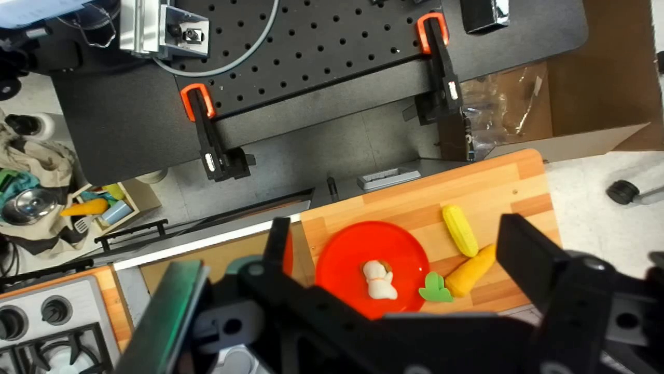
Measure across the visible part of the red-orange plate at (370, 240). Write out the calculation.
Real size ~ 17.6 cm
Edges: (332, 238), (420, 296)
Size in the image = sqrt((420 - 332)**2 + (296 - 238)**2) = 105 px
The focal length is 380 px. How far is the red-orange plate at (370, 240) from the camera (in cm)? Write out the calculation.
Depth = focal length * real size / size in the image = 380 * 17.6 / 105 = 63.7 cm
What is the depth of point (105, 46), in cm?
45.0
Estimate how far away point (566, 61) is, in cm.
107.6
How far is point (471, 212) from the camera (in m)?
0.619
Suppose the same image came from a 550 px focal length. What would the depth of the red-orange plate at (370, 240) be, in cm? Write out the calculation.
Depth = focal length * real size / size in the image = 550 * 17.6 / 105 = 92.2 cm
